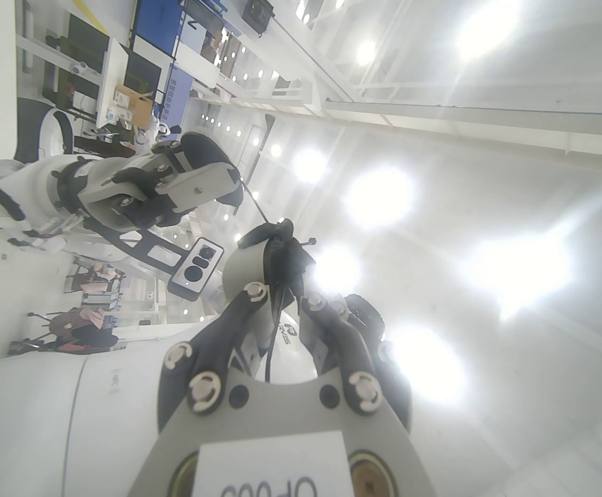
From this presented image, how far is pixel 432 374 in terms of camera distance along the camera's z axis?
2.689 m

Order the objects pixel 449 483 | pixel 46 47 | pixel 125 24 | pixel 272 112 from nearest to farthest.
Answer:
pixel 46 47 → pixel 449 483 → pixel 125 24 → pixel 272 112

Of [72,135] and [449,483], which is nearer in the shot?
[72,135]

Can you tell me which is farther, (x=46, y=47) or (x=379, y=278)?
(x=379, y=278)

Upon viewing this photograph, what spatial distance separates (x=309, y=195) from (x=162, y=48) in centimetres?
414.1

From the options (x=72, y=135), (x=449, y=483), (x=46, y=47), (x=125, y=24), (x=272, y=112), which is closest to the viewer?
(x=46, y=47)

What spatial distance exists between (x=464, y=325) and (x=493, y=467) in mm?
1366

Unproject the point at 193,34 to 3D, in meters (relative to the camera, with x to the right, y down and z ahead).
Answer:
(-2.156, -4.770, 4.713)

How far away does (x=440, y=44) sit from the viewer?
288.4 cm

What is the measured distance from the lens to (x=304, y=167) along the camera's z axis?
490.7 cm

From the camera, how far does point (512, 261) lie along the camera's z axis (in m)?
2.264

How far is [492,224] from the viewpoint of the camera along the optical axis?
8.045 ft

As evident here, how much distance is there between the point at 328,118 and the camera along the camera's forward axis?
4677 millimetres

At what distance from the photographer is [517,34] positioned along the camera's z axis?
88.20 inches

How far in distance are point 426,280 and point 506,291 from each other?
78.4 cm

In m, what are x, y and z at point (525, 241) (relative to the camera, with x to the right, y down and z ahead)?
(2.479, -0.058, 2.209)

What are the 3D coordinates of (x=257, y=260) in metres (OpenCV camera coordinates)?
(-0.017, 0.007, 0.111)

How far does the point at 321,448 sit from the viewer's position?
50 mm

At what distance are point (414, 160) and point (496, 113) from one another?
103.5cm

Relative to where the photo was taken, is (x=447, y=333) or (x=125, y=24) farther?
(x=125, y=24)

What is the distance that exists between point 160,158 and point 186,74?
689.6 cm

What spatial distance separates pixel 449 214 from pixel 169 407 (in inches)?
140.58

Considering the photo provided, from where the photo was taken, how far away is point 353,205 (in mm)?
4010
